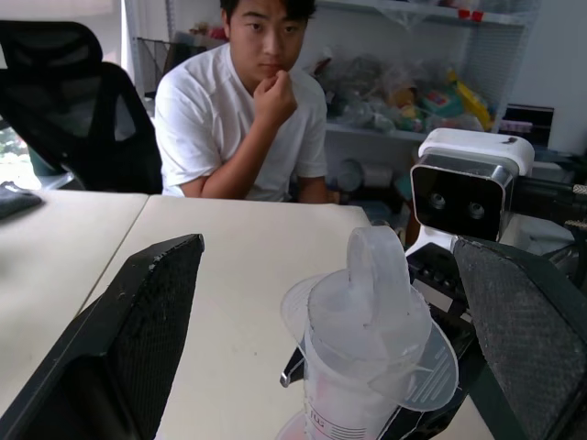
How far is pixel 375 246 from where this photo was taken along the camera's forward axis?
0.361ft

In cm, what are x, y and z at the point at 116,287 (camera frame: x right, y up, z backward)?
(-3.4, -1.3, -6.9)

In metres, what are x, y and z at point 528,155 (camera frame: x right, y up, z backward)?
(0.096, 0.027, -0.146)

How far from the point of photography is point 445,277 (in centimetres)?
16.2

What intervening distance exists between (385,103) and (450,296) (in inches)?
60.05

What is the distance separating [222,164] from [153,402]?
82.2cm

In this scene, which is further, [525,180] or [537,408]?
[525,180]

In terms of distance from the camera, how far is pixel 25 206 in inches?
21.05

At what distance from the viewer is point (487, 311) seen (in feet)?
0.281

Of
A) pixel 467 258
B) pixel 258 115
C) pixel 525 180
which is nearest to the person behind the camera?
pixel 467 258

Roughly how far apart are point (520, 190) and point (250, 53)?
0.725 metres

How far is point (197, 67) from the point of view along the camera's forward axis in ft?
2.680

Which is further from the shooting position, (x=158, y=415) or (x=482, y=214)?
(x=482, y=214)

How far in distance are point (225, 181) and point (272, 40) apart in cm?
31.2

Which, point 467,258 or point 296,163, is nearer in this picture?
point 467,258

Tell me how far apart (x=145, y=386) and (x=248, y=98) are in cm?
83.4

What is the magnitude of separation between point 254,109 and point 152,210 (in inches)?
15.12

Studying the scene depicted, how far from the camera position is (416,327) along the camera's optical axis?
0.105 metres

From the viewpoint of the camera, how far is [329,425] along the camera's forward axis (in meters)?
0.128

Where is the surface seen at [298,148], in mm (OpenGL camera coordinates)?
(11, 195, -964)

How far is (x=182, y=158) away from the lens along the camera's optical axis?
819 millimetres

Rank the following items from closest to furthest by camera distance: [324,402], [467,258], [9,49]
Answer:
[467,258], [324,402], [9,49]

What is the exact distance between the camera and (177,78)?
0.801 metres
